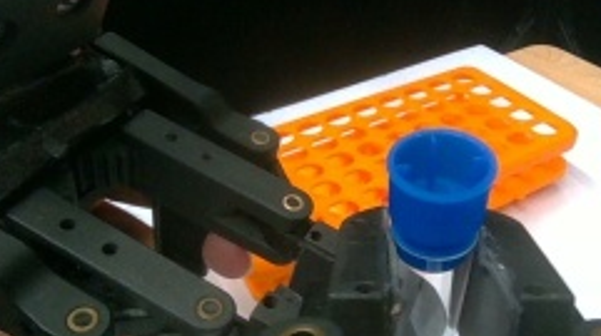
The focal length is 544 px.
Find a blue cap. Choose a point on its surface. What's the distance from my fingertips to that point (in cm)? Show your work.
Where the fingertips would meet: at (416, 257), depth ≈ 11.2 cm
Blue cap: at (442, 195), depth ≈ 6.8 cm
Ahead = object depth - fingertip depth = 6.8 - 11.2 = -4.4 cm
Right of the fingertips ≈ 0.0 cm
Down from the fingertips ≈ -1.0 cm
Total distance = √(ahead² + right² + down²) = √((-4.4)² + 0.0² + (-1.0)²) = 4.5 cm
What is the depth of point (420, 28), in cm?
133.4
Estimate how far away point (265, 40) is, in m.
1.064
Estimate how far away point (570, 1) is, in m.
1.464
